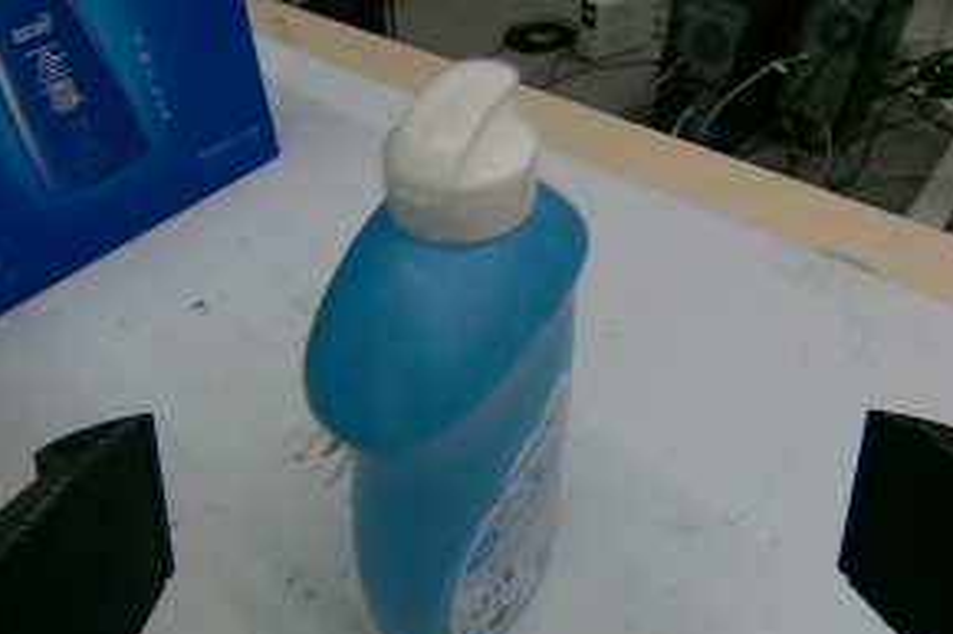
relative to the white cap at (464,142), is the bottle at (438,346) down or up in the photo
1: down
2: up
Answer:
1: down
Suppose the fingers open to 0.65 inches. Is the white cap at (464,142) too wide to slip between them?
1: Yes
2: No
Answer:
1: Yes
